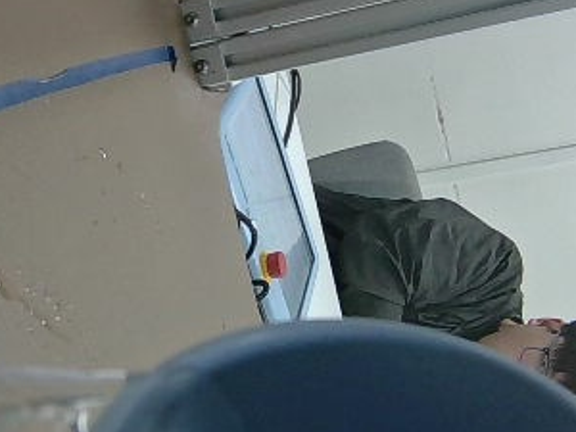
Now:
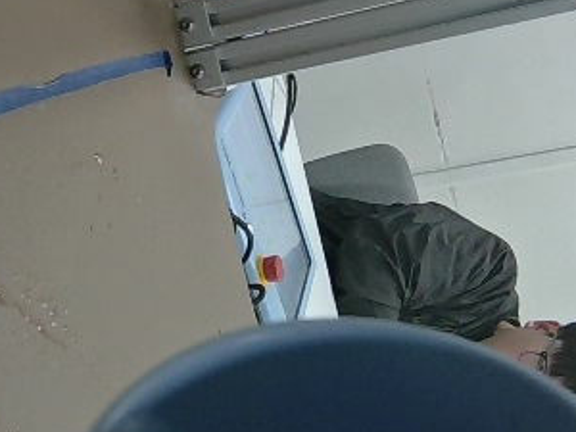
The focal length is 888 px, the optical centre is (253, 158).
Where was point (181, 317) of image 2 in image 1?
[184, 313]
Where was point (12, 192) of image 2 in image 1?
[16, 186]
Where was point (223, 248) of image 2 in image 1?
[227, 245]
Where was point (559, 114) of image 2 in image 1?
[562, 112]
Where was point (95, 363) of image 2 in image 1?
[98, 358]
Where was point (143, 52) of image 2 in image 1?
[147, 47]
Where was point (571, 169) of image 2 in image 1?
[574, 167]
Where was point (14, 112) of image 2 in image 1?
[18, 106]
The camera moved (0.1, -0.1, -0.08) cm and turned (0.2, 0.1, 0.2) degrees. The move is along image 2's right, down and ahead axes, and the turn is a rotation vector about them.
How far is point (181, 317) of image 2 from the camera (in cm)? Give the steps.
In image 1: (184, 313)
Lens distortion: small
Corrected for the turn = (184, 313) rotated by (-0.2, -0.1, -0.2) degrees = (183, 316)
Disparity in x = 183 - 181 = 2 px, too small to triangulate
Depth by eye ≈ 54.1 cm
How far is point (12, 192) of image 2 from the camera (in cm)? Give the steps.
In image 1: (16, 186)
Lens distortion: small
Corrected for the turn = (16, 186) rotated by (-0.2, -0.1, -0.2) degrees = (14, 190)
Disparity in x = 14 - 12 = 2 px, too small to triangulate
Depth by eye ≈ 38.7 cm
